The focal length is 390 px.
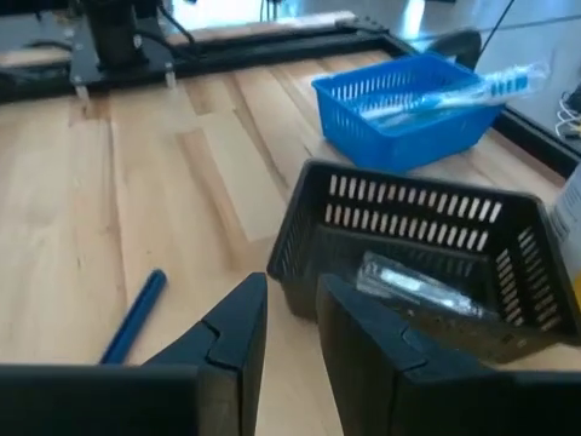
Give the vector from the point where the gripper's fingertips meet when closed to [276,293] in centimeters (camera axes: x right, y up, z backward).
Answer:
(-1.2, -3.2, -15.6)

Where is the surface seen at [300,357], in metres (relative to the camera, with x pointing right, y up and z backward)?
(0.006, -0.083, -0.233)

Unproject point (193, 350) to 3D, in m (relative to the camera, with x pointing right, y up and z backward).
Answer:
(-0.016, -0.021, -0.062)

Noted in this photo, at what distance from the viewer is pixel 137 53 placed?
0.482 m

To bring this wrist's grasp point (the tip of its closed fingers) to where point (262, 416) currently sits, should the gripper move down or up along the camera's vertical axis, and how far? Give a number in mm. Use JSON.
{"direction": "down", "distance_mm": 86}

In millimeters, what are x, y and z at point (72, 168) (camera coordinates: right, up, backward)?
(-206, 46, -357)

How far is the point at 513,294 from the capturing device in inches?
9.82

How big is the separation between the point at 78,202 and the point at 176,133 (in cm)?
12.8

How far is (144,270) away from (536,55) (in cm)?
326.6

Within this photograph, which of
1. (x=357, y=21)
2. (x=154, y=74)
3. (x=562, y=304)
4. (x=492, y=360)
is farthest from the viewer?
(x=357, y=21)

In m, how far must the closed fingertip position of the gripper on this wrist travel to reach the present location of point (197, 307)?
0.163

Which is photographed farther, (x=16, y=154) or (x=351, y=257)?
(x=16, y=154)

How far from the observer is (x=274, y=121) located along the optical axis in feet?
1.409

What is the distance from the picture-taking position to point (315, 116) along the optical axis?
1.446 feet

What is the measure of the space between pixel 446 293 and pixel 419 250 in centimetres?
4.7

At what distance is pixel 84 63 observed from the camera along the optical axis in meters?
0.476

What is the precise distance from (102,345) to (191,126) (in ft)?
0.845

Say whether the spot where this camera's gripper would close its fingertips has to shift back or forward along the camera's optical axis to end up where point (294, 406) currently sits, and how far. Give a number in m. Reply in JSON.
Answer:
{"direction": "forward", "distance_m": 0.102}

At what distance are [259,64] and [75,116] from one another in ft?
0.807

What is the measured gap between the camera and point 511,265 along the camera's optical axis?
26.4 centimetres

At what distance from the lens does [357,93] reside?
16.47 inches

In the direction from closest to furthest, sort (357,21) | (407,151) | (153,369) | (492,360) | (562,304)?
(153,369), (562,304), (492,360), (407,151), (357,21)

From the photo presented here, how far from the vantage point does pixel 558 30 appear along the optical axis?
123.74 inches

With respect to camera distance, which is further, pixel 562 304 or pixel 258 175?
pixel 258 175

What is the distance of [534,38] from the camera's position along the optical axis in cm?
300.8

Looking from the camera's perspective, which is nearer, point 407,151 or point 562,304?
point 562,304

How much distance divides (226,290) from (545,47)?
11.180 feet
